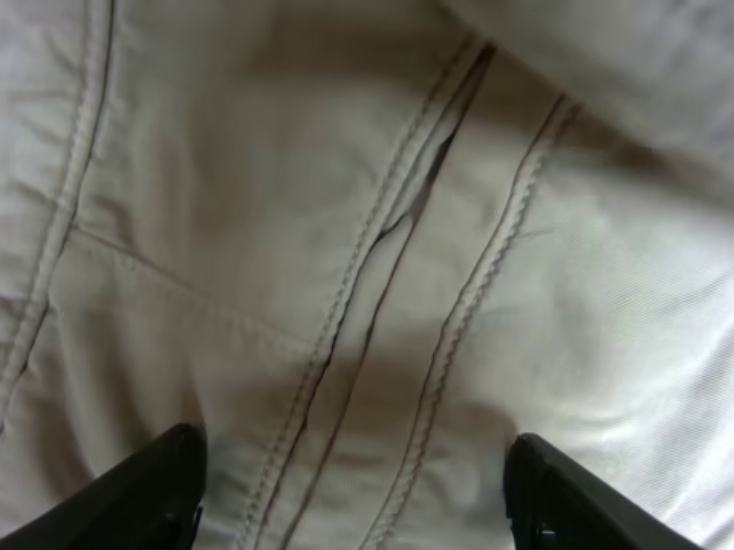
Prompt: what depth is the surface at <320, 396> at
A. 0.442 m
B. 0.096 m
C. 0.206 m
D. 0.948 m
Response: B

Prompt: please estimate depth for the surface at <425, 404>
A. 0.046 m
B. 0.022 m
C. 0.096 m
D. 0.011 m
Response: C

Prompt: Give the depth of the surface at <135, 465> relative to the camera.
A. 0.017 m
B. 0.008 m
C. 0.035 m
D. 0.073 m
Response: D

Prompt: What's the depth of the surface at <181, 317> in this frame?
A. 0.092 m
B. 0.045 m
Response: A

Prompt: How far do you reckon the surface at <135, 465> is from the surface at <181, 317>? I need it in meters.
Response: 0.028 m.

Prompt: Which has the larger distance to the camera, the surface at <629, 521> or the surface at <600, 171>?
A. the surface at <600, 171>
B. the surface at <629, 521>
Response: A

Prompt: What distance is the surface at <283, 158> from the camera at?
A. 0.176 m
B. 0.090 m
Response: B

